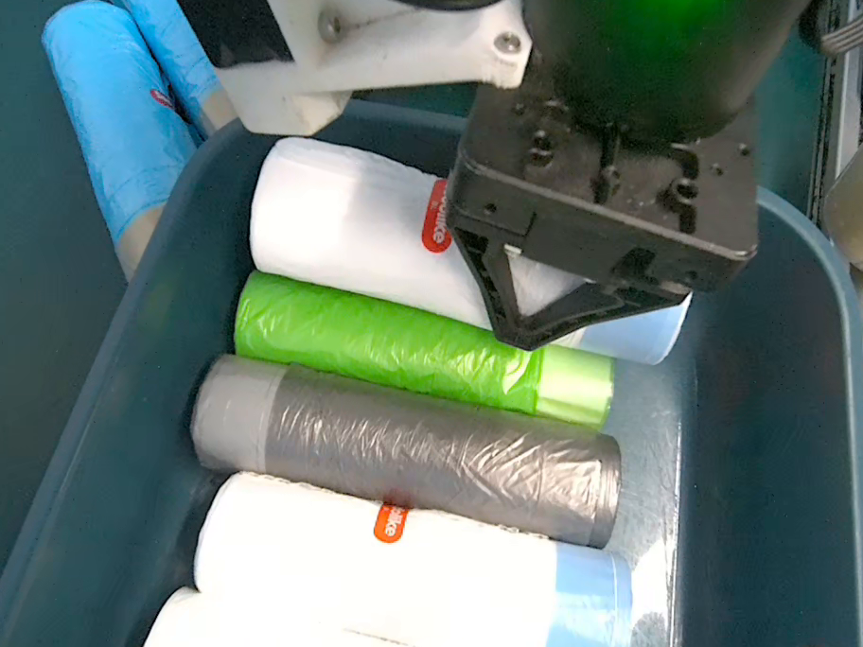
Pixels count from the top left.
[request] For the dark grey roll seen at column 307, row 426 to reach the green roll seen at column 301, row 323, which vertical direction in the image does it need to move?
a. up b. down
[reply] a.
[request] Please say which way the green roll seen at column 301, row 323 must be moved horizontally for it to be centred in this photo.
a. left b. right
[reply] b.
